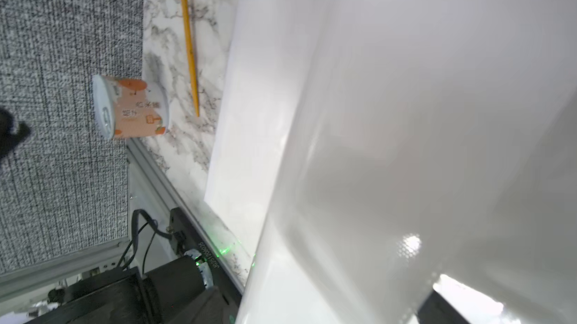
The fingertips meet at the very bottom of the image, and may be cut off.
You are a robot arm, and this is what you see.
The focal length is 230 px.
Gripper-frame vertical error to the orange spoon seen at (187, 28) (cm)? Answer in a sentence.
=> For the arm to point straight at the orange spoon seen at (187, 28), its up/down shift in the gripper's own frame is 10.4 centimeters up.
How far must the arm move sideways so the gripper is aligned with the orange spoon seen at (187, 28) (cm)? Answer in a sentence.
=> To be in line with the orange spoon seen at (187, 28), the fingertips should slide 14.8 centimeters left.
